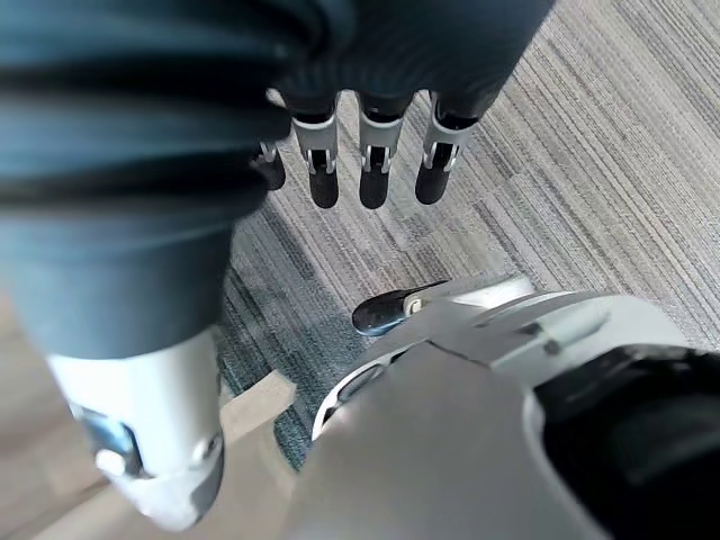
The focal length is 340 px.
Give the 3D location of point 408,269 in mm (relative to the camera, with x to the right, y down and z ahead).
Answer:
(97, -22, 566)

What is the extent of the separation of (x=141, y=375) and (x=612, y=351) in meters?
0.112

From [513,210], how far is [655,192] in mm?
205

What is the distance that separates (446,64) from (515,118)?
573 millimetres

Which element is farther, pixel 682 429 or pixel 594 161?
pixel 594 161

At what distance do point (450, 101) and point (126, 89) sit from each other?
90mm

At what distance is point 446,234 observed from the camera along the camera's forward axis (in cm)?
55.7

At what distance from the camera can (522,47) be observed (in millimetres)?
72

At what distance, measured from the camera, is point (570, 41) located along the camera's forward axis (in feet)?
1.735

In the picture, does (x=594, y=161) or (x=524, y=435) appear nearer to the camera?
(x=524, y=435)

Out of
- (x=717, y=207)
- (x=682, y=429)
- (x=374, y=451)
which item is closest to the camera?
(x=682, y=429)

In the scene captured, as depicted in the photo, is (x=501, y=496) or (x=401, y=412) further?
(x=401, y=412)

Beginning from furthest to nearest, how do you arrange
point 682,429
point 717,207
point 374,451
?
point 717,207 → point 374,451 → point 682,429

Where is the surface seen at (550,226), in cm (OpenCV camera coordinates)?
(31.2, -8.8, 53.1)

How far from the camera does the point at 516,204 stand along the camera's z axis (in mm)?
539

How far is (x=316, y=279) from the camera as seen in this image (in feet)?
1.942

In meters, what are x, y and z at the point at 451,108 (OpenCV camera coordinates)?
(0.032, -0.056, 0.108)

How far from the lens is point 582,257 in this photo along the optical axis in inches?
20.58

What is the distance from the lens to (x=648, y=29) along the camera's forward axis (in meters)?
0.510

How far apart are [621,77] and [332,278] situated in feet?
1.805

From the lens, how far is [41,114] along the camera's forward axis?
39 millimetres

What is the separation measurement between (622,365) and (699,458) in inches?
1.03

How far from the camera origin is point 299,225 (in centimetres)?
59.7
